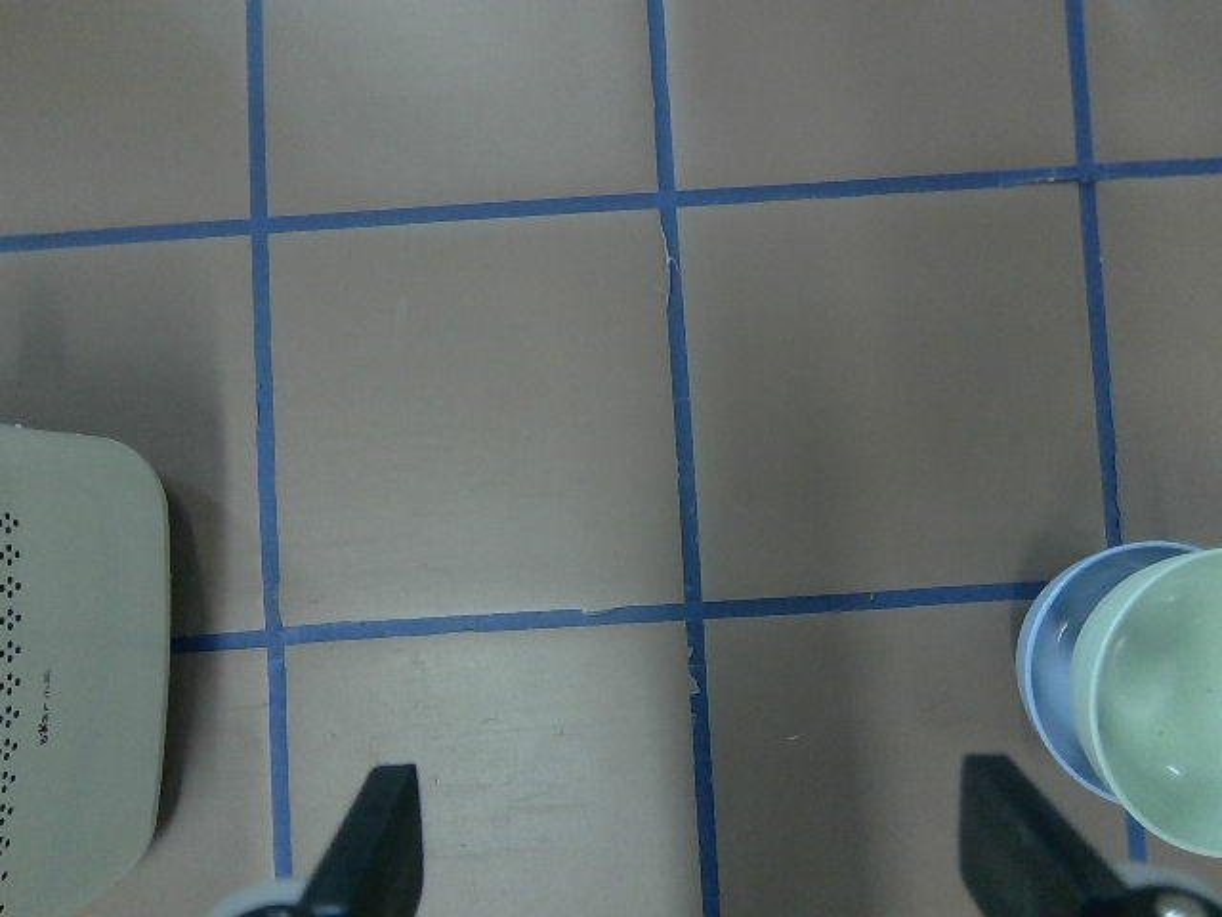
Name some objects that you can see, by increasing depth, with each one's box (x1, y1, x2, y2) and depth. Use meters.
- white perforated plastic box: [0, 426, 168, 917], 0.425 m
- light green cup: [1071, 550, 1222, 856], 0.451 m
- blue cup: [1016, 541, 1201, 802], 0.456 m

